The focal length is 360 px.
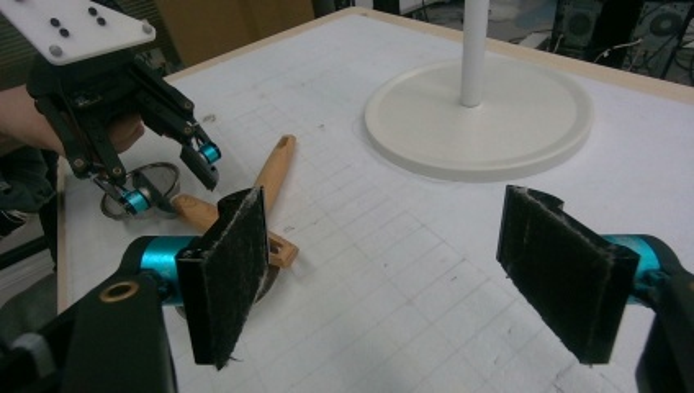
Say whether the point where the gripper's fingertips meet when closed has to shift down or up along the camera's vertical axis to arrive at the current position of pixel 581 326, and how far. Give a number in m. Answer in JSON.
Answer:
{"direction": "down", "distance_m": 0.020}

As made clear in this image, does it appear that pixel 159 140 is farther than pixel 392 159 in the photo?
Yes

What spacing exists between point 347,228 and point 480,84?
0.611 ft

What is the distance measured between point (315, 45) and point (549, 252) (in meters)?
0.559

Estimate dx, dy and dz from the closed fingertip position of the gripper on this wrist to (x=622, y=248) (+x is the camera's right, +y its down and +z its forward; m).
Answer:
(0.044, 0.003, -0.045)

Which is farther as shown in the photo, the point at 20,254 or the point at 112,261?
the point at 20,254

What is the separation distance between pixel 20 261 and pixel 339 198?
1578 mm

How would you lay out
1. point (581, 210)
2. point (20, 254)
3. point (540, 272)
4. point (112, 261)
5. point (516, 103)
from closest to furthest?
point (540, 272) → point (581, 210) → point (112, 261) → point (516, 103) → point (20, 254)

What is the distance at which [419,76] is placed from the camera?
407 millimetres

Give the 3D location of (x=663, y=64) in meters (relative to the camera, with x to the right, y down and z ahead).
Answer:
(1.162, -0.481, 1.300)

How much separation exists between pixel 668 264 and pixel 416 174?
0.762 feet

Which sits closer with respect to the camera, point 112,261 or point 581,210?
point 581,210

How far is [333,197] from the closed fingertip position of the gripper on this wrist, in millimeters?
185

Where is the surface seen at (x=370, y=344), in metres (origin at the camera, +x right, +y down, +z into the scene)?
(0.013, 0.084, 0.201)

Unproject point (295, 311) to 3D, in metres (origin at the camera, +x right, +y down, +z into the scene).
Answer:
(-0.033, 0.073, 0.224)

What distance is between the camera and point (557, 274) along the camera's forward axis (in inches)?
3.15

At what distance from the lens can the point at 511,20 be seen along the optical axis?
2.172 metres

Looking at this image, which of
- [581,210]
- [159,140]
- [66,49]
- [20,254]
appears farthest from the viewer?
[20,254]

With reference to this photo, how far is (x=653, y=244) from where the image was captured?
2.89 inches

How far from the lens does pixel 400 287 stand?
8.84 inches

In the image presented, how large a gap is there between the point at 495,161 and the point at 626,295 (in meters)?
0.227

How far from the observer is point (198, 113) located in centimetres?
45.4

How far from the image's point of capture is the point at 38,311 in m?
0.357

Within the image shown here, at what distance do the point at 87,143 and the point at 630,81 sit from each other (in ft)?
1.666

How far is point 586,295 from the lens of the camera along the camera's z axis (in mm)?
71

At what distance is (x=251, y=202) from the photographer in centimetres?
9.5

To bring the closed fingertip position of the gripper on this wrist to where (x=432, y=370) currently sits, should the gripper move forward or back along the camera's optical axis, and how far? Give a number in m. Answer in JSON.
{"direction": "forward", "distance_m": 0.073}
